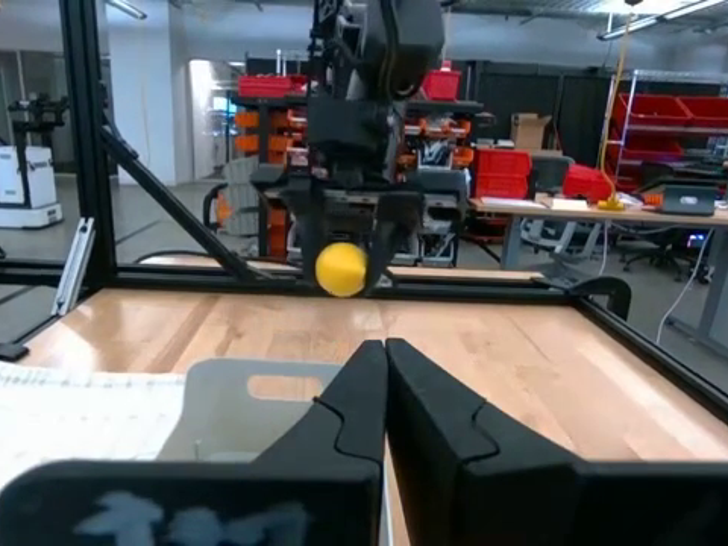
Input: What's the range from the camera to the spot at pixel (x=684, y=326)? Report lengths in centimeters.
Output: 274.6 cm.
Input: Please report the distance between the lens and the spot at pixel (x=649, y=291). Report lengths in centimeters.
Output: 331.0 cm.
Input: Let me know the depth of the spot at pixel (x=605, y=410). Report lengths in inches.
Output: 18.3 in.
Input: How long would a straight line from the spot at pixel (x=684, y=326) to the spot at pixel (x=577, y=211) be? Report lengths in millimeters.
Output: 1123 mm.
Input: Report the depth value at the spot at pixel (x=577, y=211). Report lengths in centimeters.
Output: 220.5 cm.
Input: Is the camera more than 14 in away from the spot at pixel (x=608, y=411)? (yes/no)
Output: Yes.
